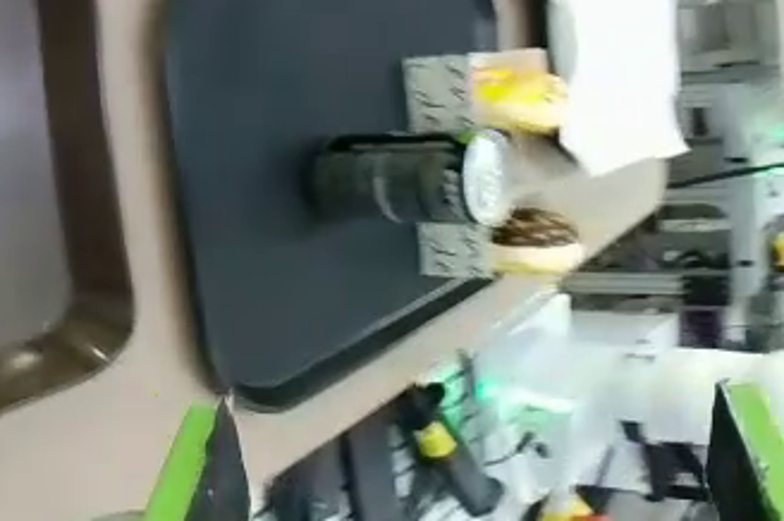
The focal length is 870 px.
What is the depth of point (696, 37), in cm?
301.6
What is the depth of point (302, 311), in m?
0.502
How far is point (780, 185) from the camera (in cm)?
258.0
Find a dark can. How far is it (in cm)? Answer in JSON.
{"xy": [419, 178], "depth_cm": 45.3}
